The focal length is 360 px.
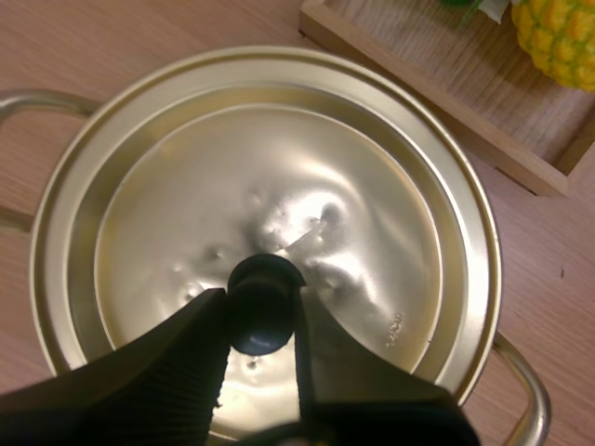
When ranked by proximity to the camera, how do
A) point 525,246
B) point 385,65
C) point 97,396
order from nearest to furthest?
point 97,396, point 385,65, point 525,246

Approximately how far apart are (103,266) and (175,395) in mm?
78

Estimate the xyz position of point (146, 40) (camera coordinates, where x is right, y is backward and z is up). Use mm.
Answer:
(-84, -190, 96)

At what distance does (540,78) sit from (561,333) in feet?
0.482

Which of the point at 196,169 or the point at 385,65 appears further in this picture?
the point at 385,65

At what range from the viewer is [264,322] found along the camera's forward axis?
0.120 metres

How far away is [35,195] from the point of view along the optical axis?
200mm

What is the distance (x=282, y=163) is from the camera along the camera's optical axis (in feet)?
0.460

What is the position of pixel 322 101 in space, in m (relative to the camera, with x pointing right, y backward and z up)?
(0.006, -0.129, 0.043)

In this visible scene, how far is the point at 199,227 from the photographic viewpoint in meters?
0.144

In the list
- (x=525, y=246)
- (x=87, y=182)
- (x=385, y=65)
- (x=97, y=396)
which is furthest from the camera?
(x=525, y=246)

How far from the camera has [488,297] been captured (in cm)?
13.5

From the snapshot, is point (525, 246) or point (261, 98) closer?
point (261, 98)

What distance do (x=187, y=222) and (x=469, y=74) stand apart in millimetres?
159

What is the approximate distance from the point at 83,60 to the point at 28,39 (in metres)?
0.029

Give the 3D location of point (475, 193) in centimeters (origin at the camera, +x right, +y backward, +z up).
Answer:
(6.2, -13.0, 1.0)

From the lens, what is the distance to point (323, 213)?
14.5cm

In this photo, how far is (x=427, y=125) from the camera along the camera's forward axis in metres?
0.128

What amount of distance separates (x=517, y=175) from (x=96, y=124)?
19.8cm

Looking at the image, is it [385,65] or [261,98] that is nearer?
[261,98]

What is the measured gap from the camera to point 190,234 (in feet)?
0.474

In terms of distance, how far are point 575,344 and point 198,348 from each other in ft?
0.741

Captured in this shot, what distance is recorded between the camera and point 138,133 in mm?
126
